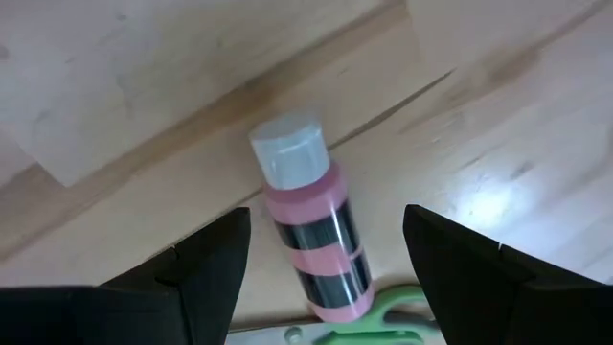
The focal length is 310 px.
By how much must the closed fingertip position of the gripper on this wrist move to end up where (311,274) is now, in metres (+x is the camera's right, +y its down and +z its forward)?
(-0.008, 0.026, 0.027)

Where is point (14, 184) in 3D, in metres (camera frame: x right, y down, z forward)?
(-0.108, 0.005, 0.115)

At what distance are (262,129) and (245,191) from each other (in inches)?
1.34

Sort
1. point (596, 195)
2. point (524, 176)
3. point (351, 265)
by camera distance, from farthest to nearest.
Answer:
point (596, 195) → point (524, 176) → point (351, 265)

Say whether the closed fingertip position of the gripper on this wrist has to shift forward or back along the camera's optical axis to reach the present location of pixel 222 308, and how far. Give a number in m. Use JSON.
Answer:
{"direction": "back", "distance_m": 0.028}

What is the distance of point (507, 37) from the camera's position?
0.152m

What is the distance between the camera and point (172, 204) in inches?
5.34

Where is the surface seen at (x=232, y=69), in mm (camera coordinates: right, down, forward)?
(-28, -40, 121)

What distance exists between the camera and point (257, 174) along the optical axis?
14.2cm

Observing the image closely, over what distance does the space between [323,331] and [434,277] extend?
0.390 ft

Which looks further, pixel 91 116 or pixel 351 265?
pixel 351 265

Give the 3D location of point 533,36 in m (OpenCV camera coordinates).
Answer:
(0.115, -0.068, 0.156)

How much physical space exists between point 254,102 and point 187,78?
27mm

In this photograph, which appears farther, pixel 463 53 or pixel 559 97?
pixel 559 97

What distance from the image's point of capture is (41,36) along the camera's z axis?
0.101 metres

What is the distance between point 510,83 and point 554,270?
13.4 centimetres

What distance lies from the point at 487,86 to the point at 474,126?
0.021 m

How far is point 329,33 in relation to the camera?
12.7cm

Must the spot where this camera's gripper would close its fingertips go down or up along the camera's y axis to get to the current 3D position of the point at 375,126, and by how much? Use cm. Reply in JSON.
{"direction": "up", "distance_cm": 4.0}

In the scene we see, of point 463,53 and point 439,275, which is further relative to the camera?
point 463,53

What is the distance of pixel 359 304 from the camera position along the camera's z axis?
146mm

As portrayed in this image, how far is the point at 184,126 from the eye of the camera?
12.4 centimetres

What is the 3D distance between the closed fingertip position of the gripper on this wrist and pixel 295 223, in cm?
2.0

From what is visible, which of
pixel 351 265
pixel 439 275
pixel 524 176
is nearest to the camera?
pixel 439 275

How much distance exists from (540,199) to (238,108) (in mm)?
208

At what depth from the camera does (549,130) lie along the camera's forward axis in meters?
0.185

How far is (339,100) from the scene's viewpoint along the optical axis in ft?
0.457
